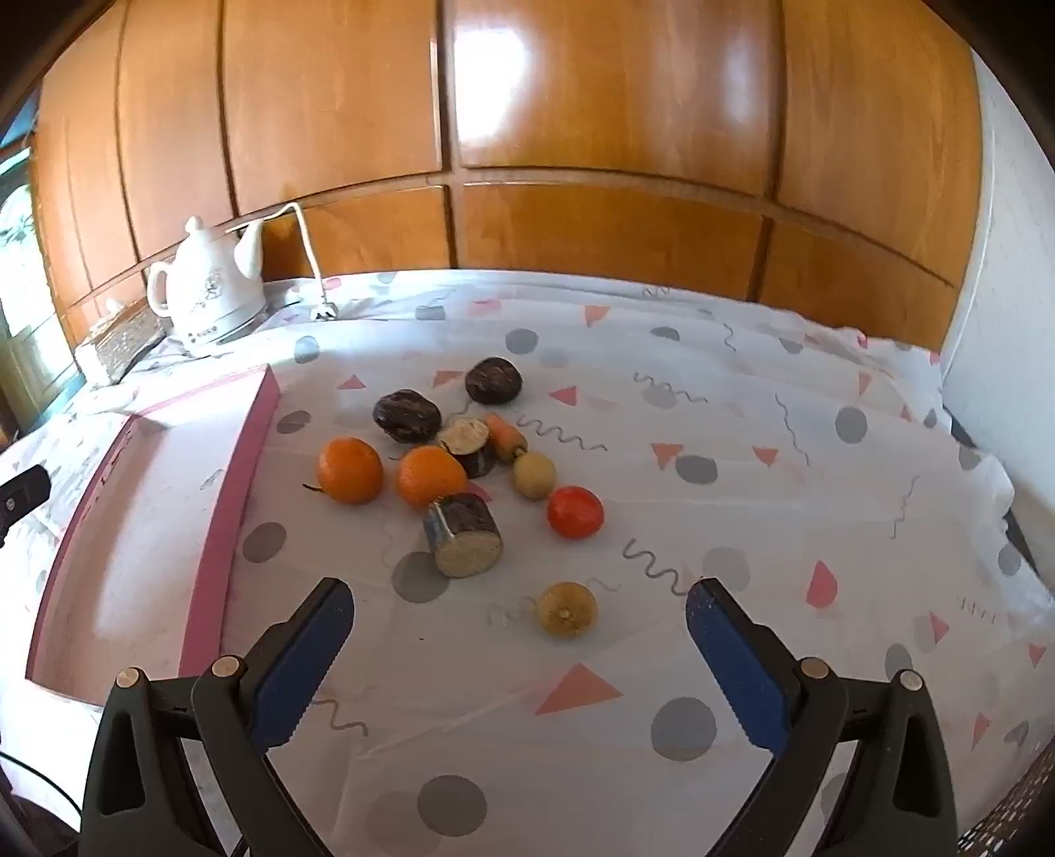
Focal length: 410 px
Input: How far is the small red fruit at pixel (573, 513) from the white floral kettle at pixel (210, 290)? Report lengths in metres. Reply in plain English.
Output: In the real scene, the small red fruit at pixel (573, 513) and the white floral kettle at pixel (210, 290) are separated by 0.529m, point to point.
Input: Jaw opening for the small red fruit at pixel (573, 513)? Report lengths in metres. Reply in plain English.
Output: Width-wise, the small red fruit at pixel (573, 513) comes in at 0.030m.
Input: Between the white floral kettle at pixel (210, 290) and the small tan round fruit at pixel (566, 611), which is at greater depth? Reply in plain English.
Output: For the white floral kettle at pixel (210, 290) versus the small tan round fruit at pixel (566, 611), the deeper object is the white floral kettle.
